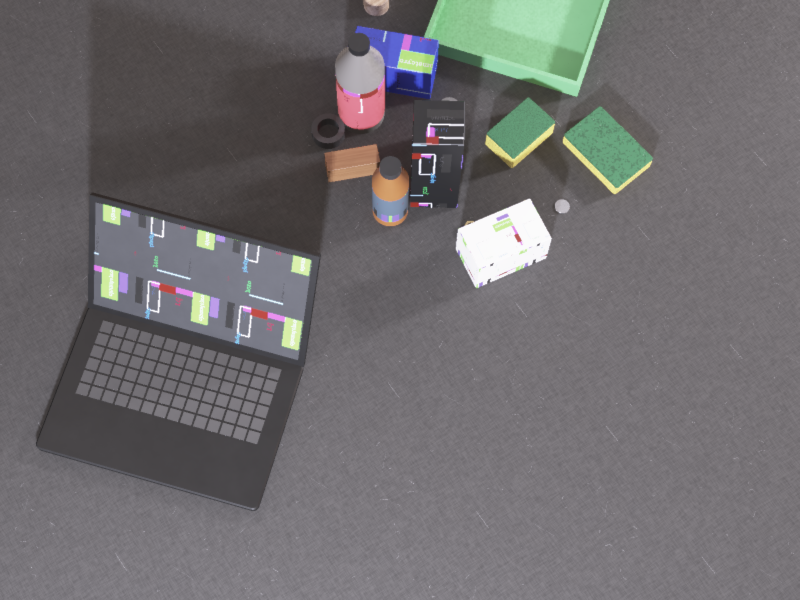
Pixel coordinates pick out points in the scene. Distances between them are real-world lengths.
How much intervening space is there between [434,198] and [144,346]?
463mm

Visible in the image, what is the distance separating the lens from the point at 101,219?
1915 millimetres

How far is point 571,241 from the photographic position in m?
2.073

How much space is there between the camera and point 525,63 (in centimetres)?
217.2

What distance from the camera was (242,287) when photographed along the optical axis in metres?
1.929

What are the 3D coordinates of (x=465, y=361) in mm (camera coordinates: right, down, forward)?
(92, 86, 2007)

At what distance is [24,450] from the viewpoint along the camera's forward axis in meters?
1.957

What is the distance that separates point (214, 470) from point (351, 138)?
540 millimetres

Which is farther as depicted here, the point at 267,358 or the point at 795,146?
the point at 795,146

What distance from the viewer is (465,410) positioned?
1.982 meters

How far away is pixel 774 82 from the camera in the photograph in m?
2.168

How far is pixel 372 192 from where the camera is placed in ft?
6.613

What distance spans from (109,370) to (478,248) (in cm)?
54.0

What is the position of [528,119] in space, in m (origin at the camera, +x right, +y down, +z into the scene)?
(0.189, -0.266, 2.101)

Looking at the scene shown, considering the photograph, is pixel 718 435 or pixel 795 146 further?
pixel 795 146

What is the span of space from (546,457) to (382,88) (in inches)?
22.54
